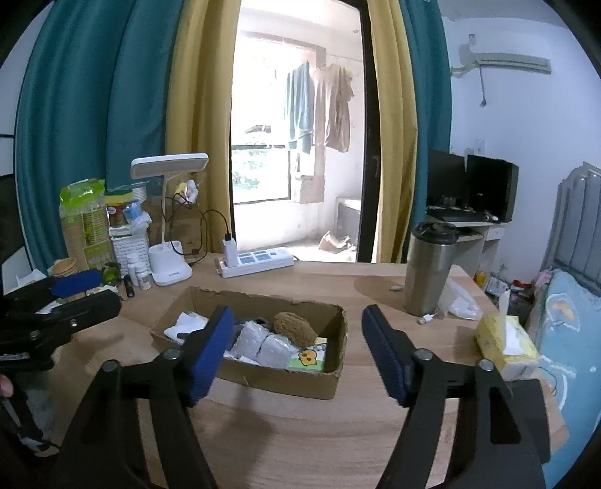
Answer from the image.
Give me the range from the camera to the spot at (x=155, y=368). 6.6 cm
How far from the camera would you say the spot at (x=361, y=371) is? 28.3 cm
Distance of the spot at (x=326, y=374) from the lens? 21.0 cm
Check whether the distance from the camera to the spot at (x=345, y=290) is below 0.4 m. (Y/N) N
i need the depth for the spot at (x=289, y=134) 167.7 cm
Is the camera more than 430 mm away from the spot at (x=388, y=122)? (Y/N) Y
